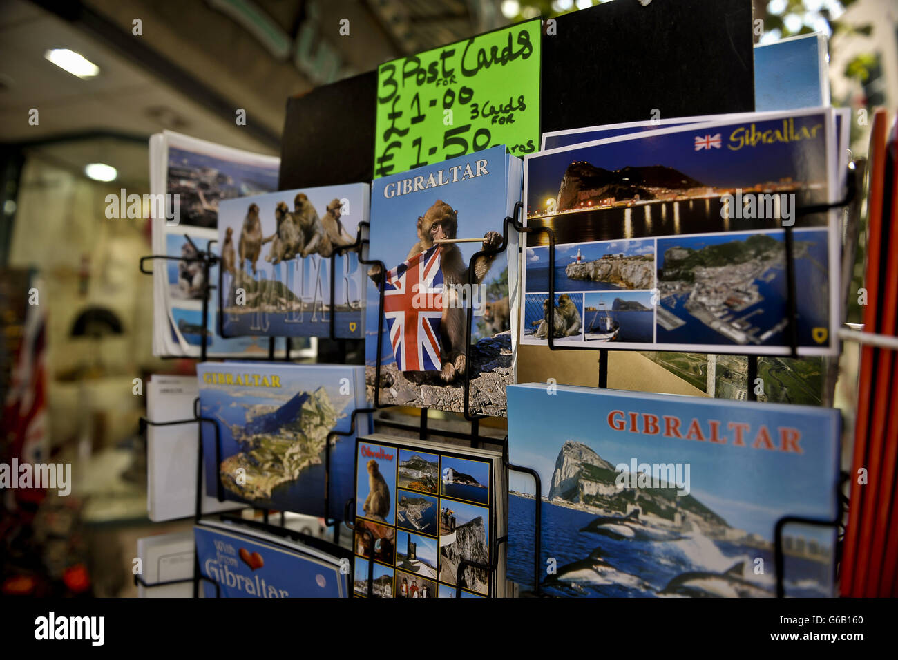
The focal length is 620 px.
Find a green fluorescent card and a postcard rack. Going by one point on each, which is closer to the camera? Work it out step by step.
Green fluorescent card: at (459, 99), depth ≈ 37.0 cm
Postcard rack: at (467, 417), depth ≈ 32.5 cm
Depths: 32.5 < 37.0
Closer to the camera: postcard rack
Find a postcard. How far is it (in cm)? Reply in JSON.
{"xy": [670, 494], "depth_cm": 26.7}
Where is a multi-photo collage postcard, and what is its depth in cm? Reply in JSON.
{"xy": [685, 238], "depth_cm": 27.5}
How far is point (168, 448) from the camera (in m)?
0.46
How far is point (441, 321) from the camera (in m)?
0.34
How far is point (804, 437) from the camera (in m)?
0.25
